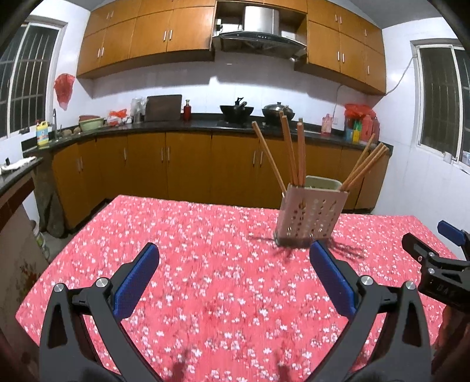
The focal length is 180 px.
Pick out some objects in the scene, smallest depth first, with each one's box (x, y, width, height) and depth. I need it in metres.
1. wooden chopstick: [280, 111, 18, 75], 0.260 m
2. wooden chopstick: [297, 119, 9, 68], 0.269 m
3. wooden chopstick: [345, 146, 44, 46], 0.271 m
4. wooden chopstick: [252, 121, 34, 75], 0.313 m
5. wooden cabinet: [78, 139, 27, 71], 1.351 m
6. wooden cabinet: [96, 135, 36, 65], 1.361 m
7. wooden cabinet: [165, 133, 46, 70], 1.423 m
8. wooden cabinet: [126, 133, 42, 66], 1.428 m
9. red plastic bag: [344, 104, 32, 15], 1.648 m
10. red bottle: [183, 99, 8, 23], 1.717 m

